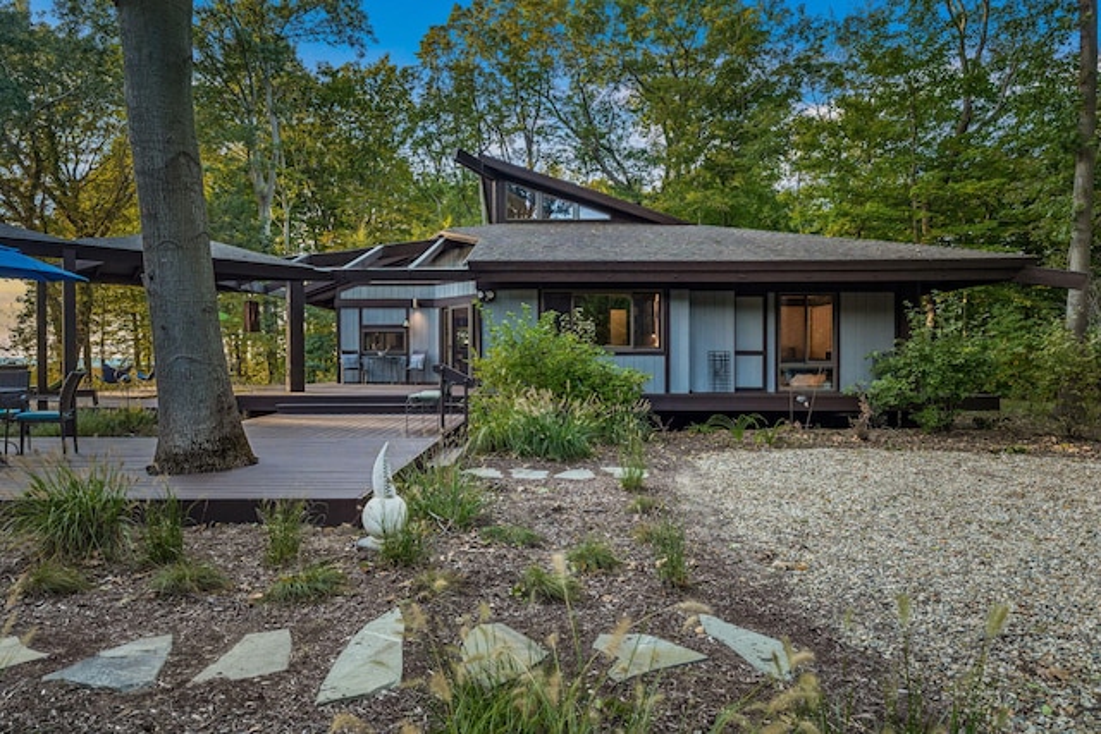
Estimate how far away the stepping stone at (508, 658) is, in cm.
228.3
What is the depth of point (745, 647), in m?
2.828
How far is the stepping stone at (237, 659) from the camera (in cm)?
254.9
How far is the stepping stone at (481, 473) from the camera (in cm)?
600.8
